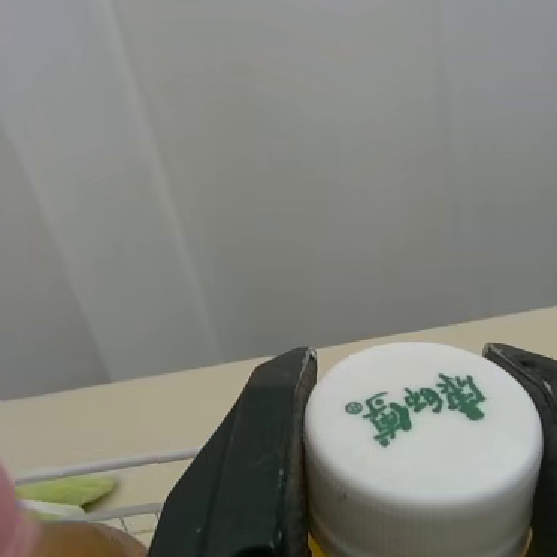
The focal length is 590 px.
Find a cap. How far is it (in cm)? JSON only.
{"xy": [424, 438], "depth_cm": 7.2}
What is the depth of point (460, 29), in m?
0.730
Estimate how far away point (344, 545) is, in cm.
7.2
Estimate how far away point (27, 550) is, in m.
0.090
